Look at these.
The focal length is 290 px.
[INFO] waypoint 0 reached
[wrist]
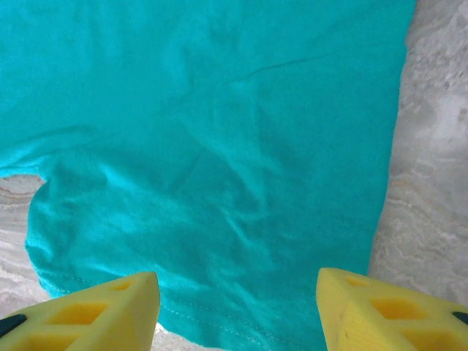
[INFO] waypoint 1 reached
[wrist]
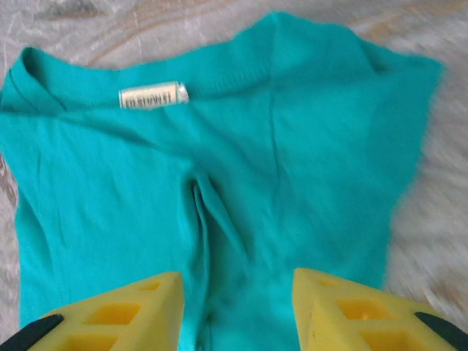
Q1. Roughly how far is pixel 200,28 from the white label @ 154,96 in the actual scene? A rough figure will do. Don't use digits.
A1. Forty-one millimetres.

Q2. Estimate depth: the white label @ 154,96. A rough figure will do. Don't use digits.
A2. One hundred forty-nine millimetres.

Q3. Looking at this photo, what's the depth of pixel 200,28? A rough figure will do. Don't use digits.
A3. One hundred thirty-five millimetres.

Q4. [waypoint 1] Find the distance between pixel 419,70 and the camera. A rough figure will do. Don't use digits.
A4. Ninety-six millimetres.

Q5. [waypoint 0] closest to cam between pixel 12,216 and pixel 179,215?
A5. Pixel 179,215.

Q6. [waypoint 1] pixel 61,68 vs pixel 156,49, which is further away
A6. Pixel 61,68.

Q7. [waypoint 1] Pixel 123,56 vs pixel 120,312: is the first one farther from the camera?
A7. Yes.

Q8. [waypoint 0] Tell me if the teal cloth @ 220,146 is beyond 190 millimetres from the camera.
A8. No.

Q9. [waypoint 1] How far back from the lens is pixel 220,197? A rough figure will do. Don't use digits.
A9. One hundred thirty-three millimetres.

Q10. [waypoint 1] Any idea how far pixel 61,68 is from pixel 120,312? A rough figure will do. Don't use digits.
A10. One hundred sixty-eight millimetres.

